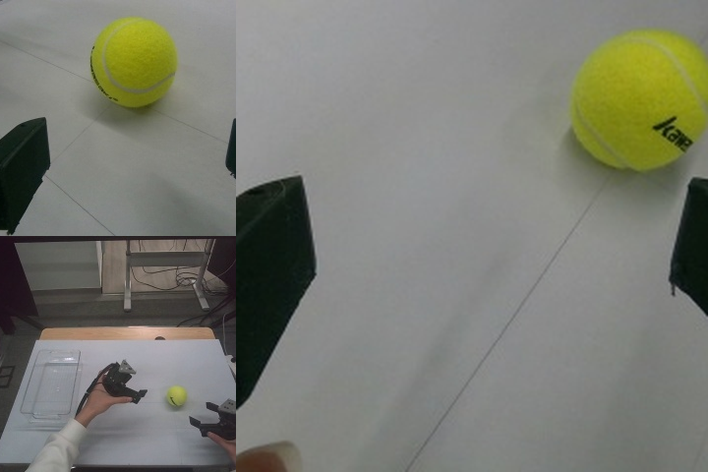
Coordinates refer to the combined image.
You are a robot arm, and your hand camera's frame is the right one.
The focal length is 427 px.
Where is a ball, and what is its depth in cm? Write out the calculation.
Pixel: (644, 97)
Edge pixels: (578, 78), (706, 120)
Apparent size = √((706 - 578)² + (120 - 78)²) = 135 px
Actual size ≈ 6.1 cm
Distance = focal length · actual size / apparent size = 427 · 6.1 / 135 = 19.3 cm
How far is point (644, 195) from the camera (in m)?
0.226
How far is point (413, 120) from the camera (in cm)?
24.0
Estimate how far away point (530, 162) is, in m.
0.231
